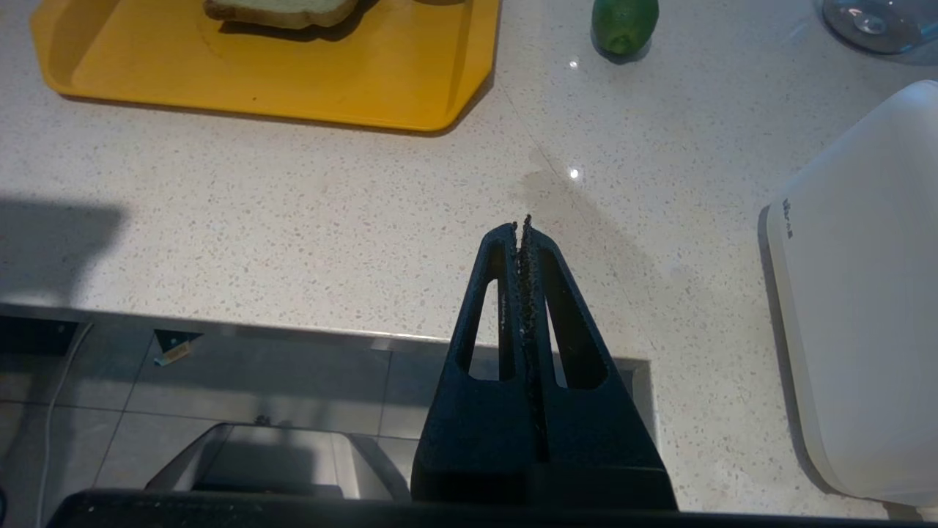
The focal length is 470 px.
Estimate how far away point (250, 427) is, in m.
1.047
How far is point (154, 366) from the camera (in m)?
1.131
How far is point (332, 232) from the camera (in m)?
0.380
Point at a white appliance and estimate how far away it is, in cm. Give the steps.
Pixel: (851, 222)
Edge pixels: (852, 128), (852, 494)
Span in the image = 494 - 128 = 366 px
Physical span ~ 23.1 cm
Distance = focal length * physical span / span in the image = 470 * 23.1 / 366 = 29.7 cm
